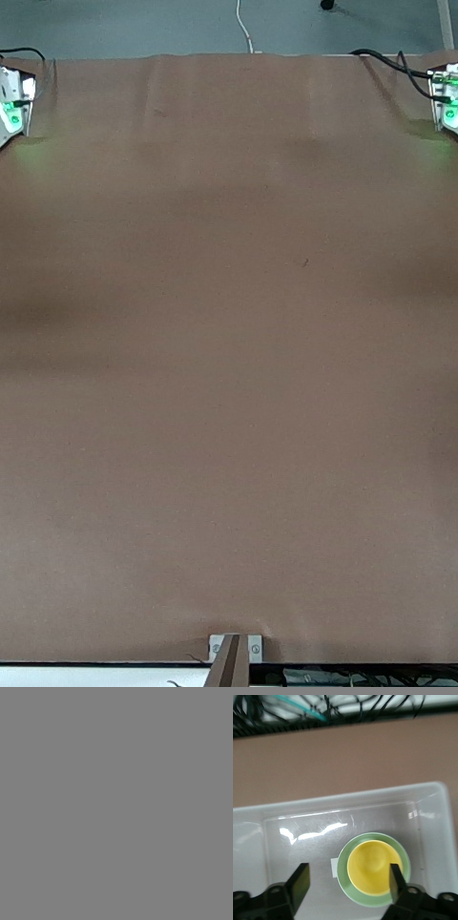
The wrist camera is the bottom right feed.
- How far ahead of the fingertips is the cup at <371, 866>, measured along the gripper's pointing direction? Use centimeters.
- around 16.5 centimeters
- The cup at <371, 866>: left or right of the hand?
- right
